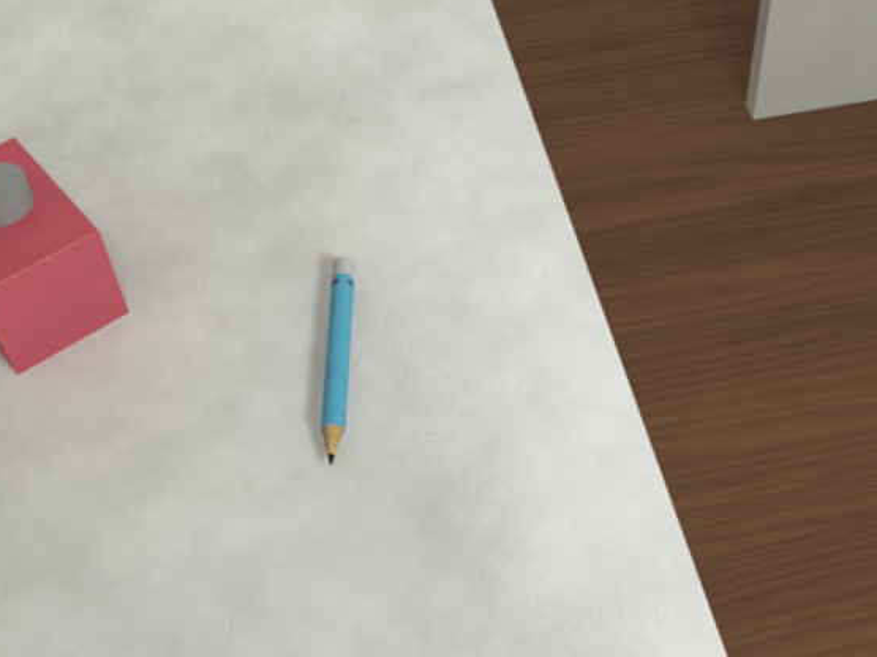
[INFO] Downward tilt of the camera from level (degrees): 49
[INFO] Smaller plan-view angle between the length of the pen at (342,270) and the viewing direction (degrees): 4
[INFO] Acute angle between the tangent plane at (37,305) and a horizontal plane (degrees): 90
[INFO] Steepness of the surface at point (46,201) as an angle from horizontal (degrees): 0
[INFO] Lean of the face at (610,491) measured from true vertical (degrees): 90
